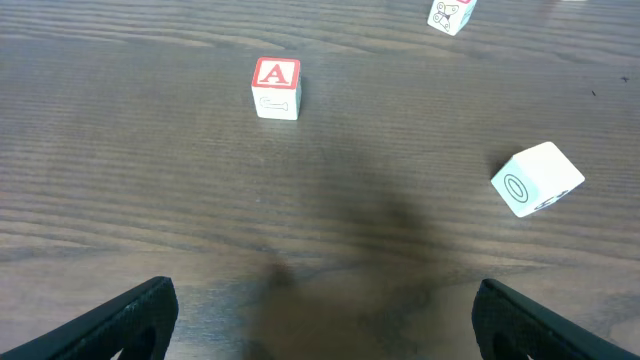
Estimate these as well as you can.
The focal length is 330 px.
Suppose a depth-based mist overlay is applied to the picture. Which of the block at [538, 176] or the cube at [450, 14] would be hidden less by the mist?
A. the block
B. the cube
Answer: A
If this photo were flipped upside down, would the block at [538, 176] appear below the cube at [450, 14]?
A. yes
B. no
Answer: B
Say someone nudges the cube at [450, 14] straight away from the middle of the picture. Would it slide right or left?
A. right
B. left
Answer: A
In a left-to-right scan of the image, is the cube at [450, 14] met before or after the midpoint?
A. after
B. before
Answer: A
